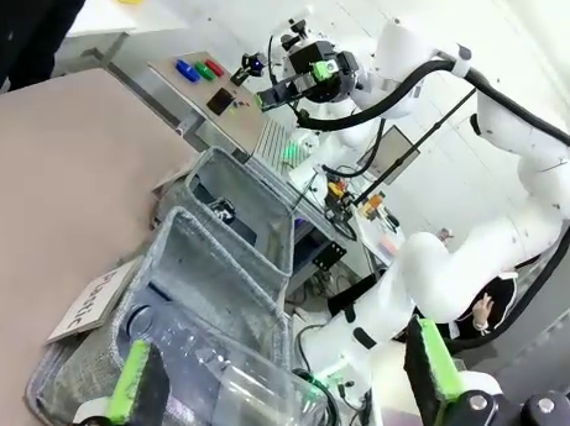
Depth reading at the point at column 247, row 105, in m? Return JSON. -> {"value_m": 2.49}
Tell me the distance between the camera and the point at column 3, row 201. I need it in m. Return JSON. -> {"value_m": 0.45}
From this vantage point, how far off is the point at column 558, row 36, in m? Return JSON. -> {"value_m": 2.56}
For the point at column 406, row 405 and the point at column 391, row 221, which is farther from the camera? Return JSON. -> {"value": "point at column 391, row 221"}
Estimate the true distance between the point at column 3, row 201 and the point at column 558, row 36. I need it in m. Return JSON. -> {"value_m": 3.32}
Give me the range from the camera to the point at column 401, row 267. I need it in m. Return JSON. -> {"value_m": 0.92}
